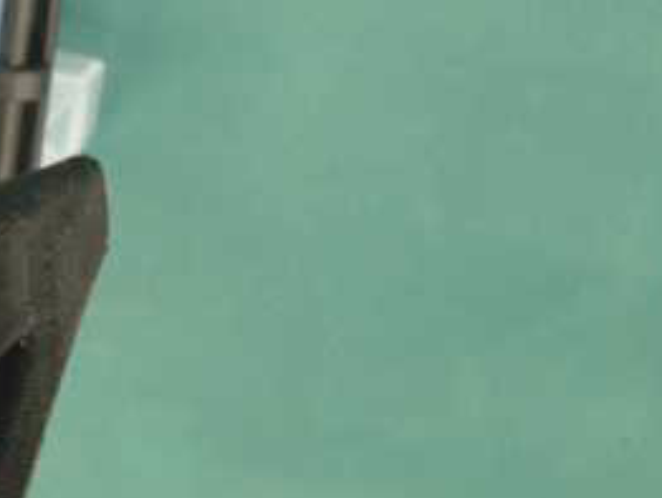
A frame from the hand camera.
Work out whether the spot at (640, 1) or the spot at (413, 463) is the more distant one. The spot at (413, 463).
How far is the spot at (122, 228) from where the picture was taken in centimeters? 41.5 centimetres.
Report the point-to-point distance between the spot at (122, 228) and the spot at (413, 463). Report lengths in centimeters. 9.7 centimetres.
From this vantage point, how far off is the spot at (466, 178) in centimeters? 39.6 centimetres.
